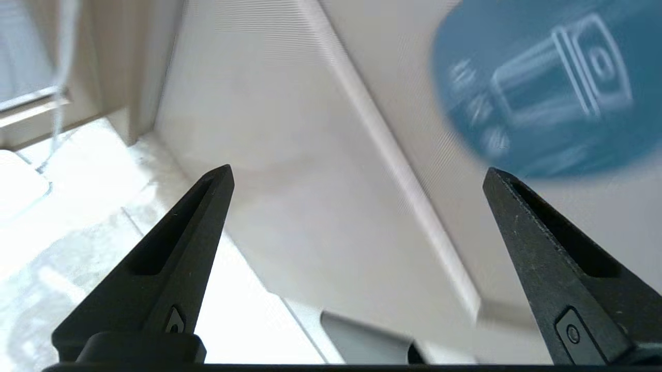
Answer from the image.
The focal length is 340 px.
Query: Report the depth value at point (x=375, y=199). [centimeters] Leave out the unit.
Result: 26.5
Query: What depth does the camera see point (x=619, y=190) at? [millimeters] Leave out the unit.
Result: 148
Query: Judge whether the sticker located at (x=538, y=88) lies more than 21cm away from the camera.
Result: No
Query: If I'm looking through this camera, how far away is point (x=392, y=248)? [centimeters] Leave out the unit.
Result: 28.7
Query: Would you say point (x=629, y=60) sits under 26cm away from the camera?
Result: Yes
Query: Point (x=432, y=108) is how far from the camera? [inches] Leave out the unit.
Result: 7.7
